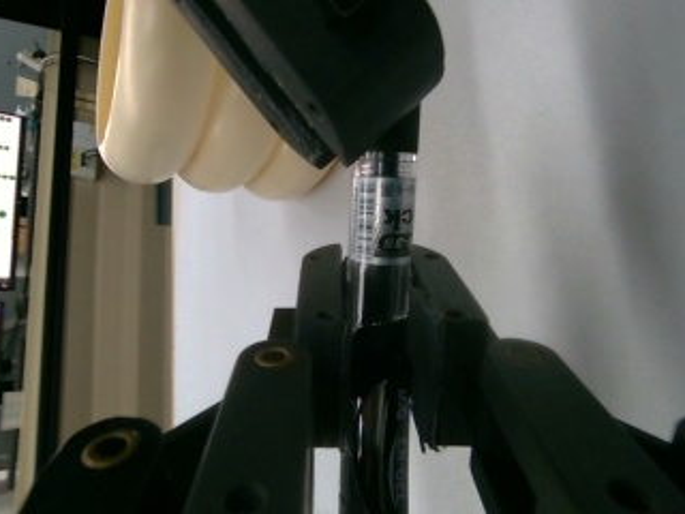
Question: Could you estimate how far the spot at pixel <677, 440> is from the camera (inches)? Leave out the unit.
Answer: 2.4

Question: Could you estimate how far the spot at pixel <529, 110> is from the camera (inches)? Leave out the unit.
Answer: 5.4

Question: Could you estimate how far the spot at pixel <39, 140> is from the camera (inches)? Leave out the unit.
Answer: 56.8

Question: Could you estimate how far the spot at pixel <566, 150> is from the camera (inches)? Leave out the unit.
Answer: 5.1

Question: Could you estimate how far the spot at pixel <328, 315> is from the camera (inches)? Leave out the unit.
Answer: 3.1

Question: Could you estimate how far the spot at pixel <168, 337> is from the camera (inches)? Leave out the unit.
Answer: 57.5

